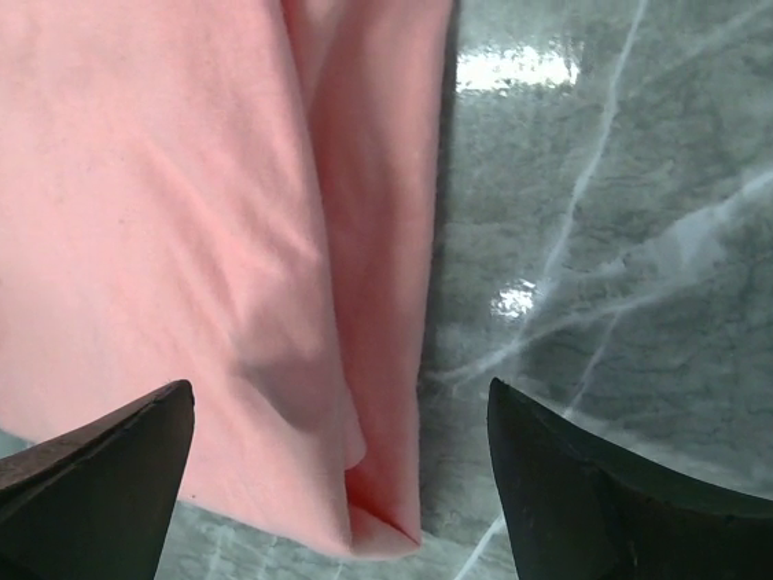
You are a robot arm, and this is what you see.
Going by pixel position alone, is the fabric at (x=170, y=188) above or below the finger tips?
Above
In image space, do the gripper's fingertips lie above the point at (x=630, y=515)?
Yes
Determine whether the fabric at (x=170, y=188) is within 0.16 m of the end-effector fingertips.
Yes
